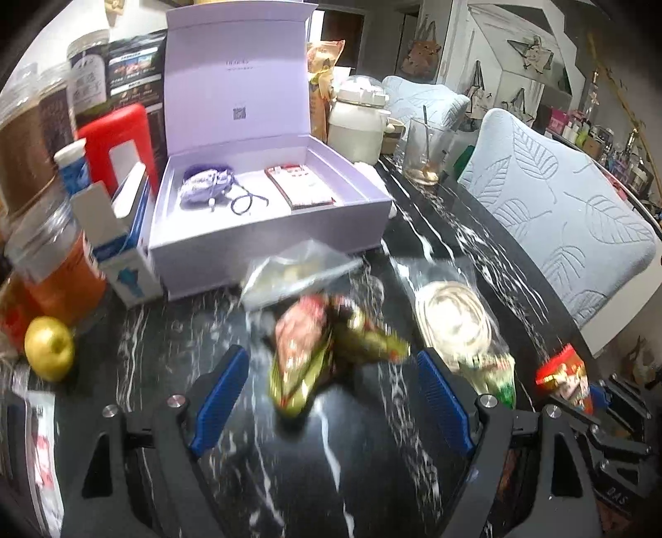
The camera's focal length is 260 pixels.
Q: Estimate the distance from the camera to the spot at pixel [447, 330].
1: 184 mm
2: 400 mm
A: 1
Q: Estimate the distance from the camera to the spot at pixel [157, 368].
1: 151 mm
2: 91 mm
A: 1
Q: Estimate the true distance between the spot at pixel [451, 395] and the spot at pixel [447, 330].
1: 199 mm
2: 116 mm
A: 2
Q: Please report the distance between the lens and the spot at pixel [451, 395].
1: 119 mm
2: 79 mm
A: 2
Q: Could you estimate how far the spot at pixel [275, 334] is from the camera?
1: 248 mm
2: 139 mm
A: 2
